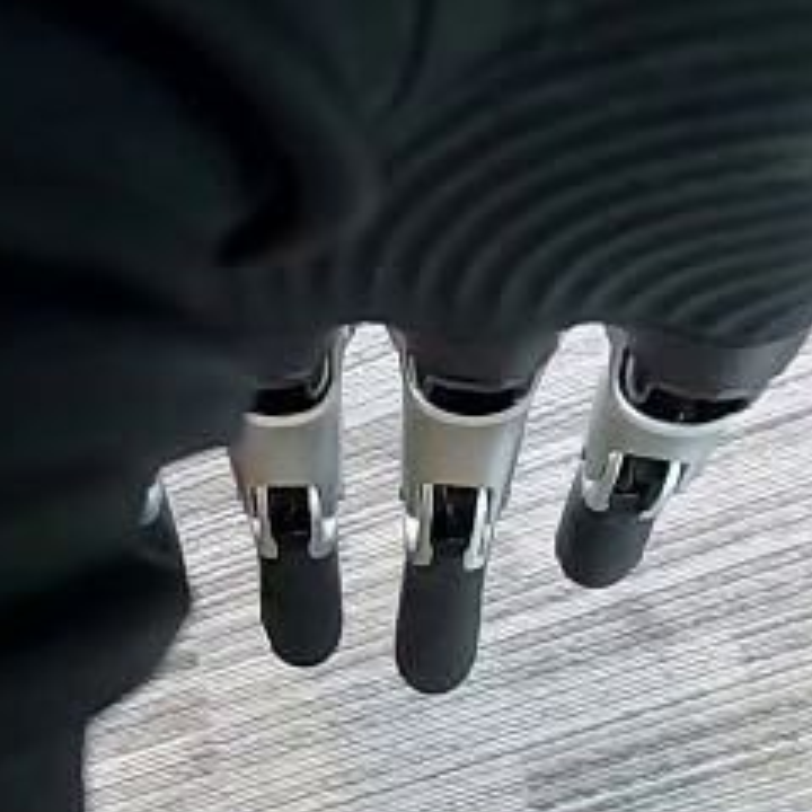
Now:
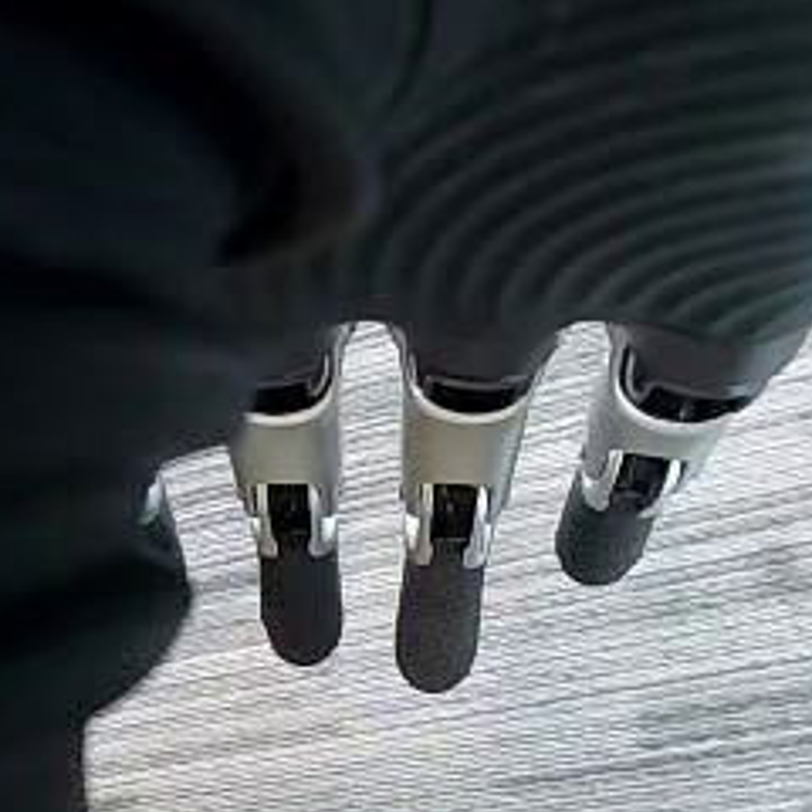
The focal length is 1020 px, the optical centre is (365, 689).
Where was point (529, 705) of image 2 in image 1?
[417, 780]
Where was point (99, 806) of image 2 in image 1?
out of view
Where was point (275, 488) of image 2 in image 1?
on the gripper
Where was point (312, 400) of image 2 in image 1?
on the gripper
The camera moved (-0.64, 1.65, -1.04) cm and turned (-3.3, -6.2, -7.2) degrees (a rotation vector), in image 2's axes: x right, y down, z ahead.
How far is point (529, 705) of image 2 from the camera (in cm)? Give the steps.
In image 1: (417, 780)
Lens distortion: small
Corrected for the turn = (417, 780) rotated by (3.3, 6.2, 7.2) degrees = (520, 735)
Shift in y = 735 - 705 = 30 px
Pixels from centre = 735 - 689 = 46 px
Depth = (focal length * move down - pixels from centre * move ahead) / shift = (1020 * 1.65 - 46 * (-1.04)) / 30 = (1683 - (-47.84)) / 30 = 1730.84 / 30 = 57.7 cm
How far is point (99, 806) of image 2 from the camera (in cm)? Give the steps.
In image 1: out of view, so can't triangulate
Depth by eye: about 66.1 cm
